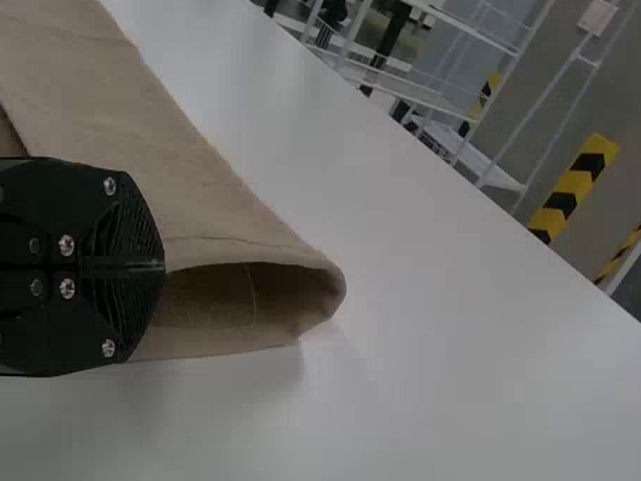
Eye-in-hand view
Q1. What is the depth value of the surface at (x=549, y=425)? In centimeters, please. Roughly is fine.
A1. 33 centimeters.

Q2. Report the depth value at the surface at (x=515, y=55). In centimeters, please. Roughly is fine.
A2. 204 centimeters.

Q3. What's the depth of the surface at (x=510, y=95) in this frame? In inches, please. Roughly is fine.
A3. 98 inches.

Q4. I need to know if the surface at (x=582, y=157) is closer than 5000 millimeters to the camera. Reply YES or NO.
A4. YES.

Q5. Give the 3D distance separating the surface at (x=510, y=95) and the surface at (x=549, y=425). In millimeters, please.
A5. 2398 millimeters.

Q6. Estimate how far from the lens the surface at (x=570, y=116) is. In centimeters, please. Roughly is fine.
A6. 222 centimeters.

